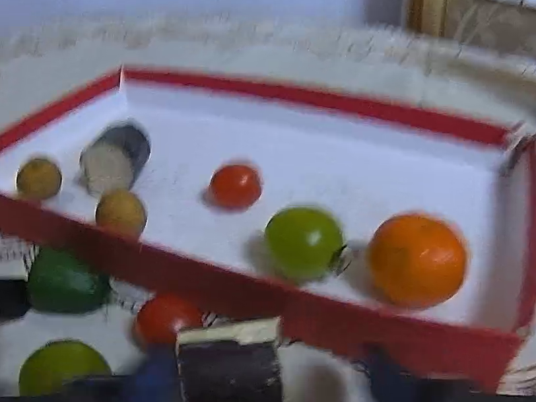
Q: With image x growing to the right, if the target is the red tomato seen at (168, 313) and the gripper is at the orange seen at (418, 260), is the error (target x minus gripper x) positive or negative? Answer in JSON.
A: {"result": "negative"}
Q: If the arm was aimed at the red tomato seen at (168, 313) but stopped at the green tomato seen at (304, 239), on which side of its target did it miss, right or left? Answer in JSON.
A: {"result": "right"}
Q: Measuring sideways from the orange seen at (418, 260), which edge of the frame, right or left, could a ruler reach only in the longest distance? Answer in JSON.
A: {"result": "left"}
